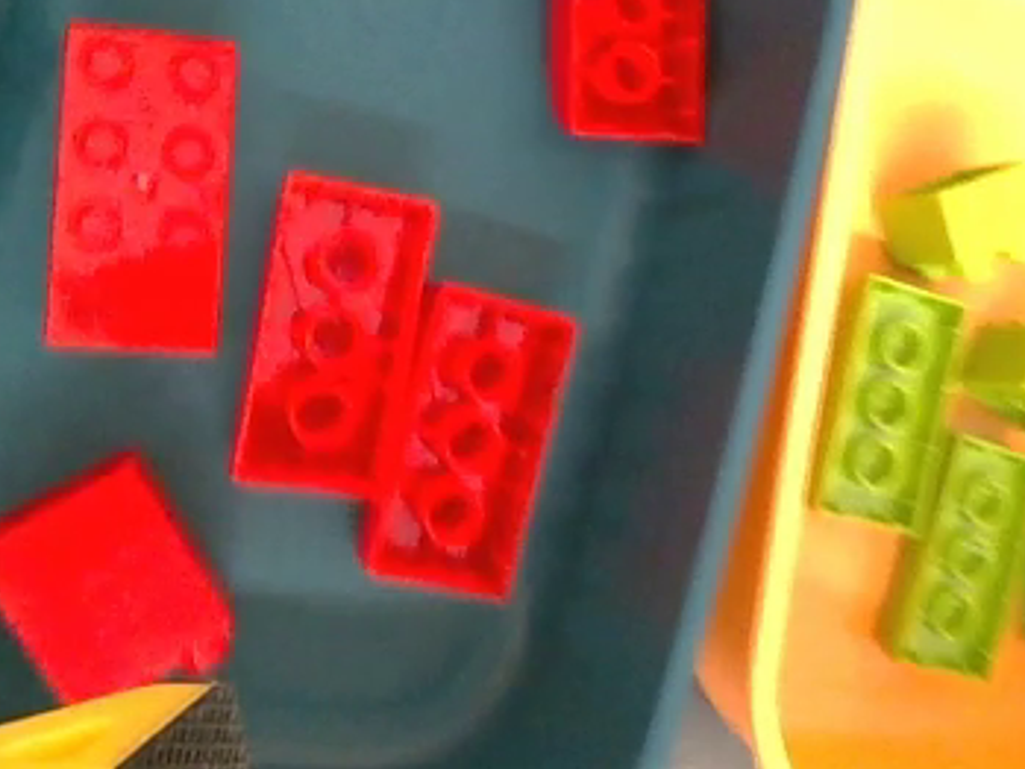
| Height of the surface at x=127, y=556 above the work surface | 0.035 m |
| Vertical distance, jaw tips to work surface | 0.186 m |
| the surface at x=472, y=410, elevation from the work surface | 0.025 m |
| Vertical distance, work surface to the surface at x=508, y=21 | 0.000 m |
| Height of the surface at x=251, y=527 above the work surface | 0.000 m |
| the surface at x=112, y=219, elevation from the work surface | 0.023 m |
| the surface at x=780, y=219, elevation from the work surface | 0.064 m |
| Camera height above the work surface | 0.271 m |
